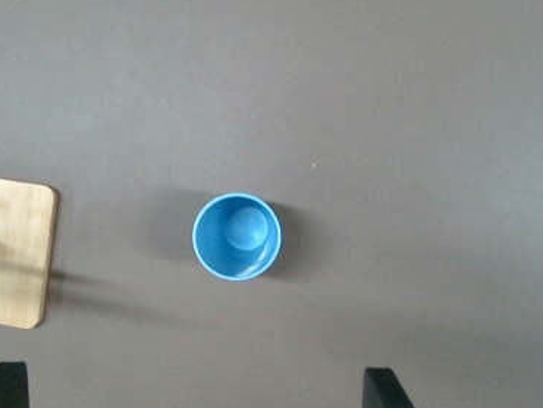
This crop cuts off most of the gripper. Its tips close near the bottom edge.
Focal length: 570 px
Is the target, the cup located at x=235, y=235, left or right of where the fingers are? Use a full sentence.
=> Relative to the end effector, the cup located at x=235, y=235 falls on the right.
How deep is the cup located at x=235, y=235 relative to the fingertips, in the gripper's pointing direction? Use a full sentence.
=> Along the tool axis, the cup located at x=235, y=235 sits beyond the tool tip by 0.444 m.
